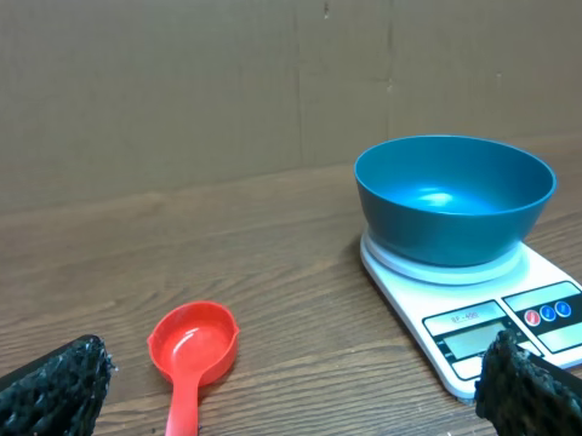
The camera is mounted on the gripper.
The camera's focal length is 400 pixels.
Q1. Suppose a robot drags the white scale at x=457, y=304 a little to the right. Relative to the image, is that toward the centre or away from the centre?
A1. Away from the centre

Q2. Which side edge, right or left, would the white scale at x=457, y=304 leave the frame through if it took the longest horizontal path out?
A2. Left

